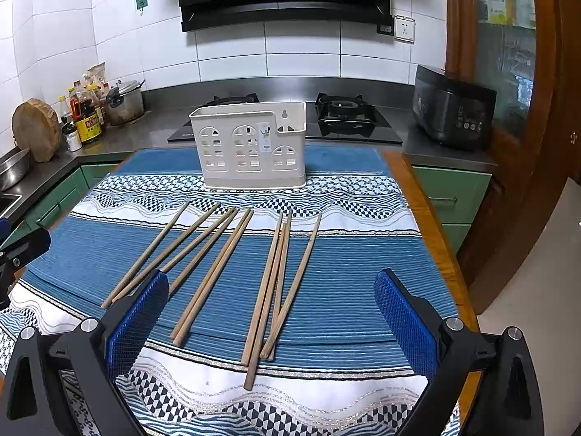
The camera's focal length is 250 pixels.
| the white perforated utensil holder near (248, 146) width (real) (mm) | 185 |
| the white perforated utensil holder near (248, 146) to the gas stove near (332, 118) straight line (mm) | 522 |
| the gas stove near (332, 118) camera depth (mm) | 824 |
